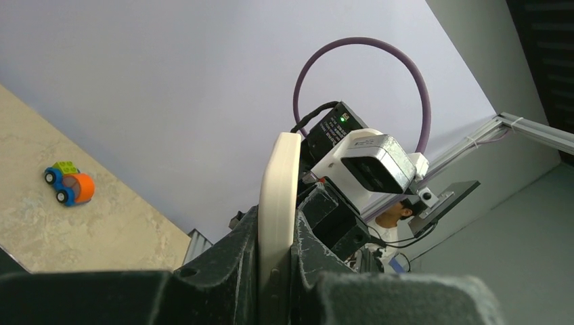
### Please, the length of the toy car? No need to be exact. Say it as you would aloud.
ten centimetres

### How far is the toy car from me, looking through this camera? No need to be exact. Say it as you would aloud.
sixty centimetres

